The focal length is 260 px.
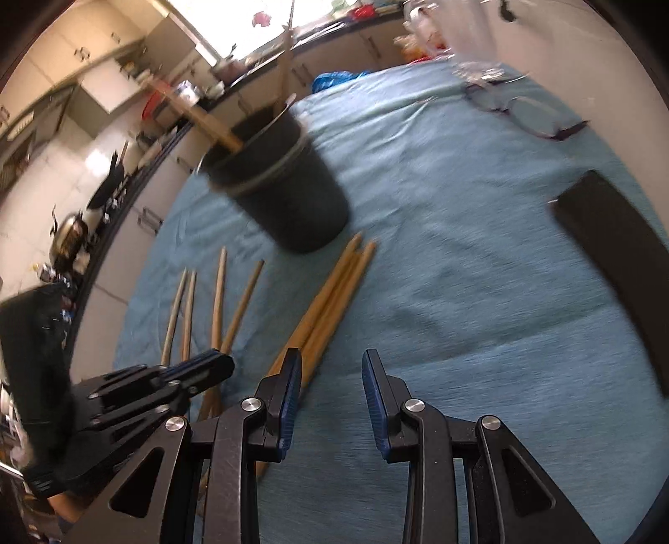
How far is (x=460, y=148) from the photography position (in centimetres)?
17.9

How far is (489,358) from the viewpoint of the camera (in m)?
0.11

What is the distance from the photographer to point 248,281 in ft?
0.72

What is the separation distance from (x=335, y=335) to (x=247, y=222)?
176 millimetres

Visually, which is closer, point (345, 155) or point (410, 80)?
point (345, 155)

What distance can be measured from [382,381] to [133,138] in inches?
83.48

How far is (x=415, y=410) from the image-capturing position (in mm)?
75

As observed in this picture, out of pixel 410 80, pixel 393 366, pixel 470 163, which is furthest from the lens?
pixel 410 80

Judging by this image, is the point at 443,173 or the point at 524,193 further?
the point at 443,173

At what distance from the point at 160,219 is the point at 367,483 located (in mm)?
1275

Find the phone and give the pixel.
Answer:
[615, 259]

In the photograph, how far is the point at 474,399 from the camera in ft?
0.34

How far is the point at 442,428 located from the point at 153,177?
1.38 metres

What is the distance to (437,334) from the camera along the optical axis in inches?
5.11

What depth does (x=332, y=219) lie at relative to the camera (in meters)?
0.18

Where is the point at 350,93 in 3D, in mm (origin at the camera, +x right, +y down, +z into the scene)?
(34, -325, 335)

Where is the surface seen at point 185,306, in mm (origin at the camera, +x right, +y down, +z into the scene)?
(-161, 19, 255)

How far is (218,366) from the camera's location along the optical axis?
0.16m
